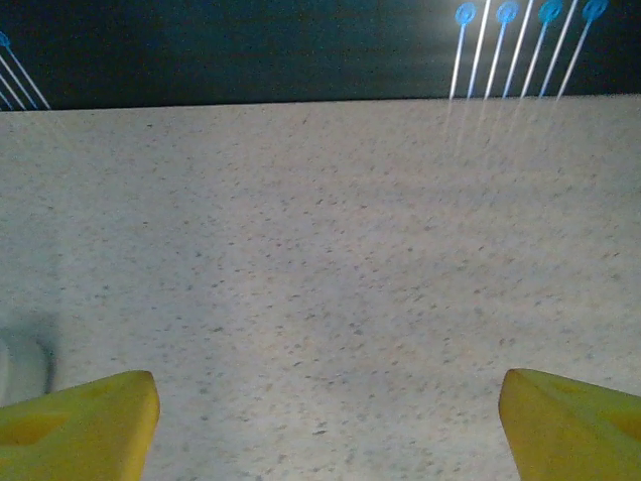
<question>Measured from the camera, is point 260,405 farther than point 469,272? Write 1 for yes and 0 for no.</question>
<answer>0</answer>
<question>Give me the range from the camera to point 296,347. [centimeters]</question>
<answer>around 27.1 centimeters</answer>
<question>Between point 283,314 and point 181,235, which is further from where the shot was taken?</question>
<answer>point 181,235</answer>
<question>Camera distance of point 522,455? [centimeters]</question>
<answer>around 8.4 centimeters</answer>
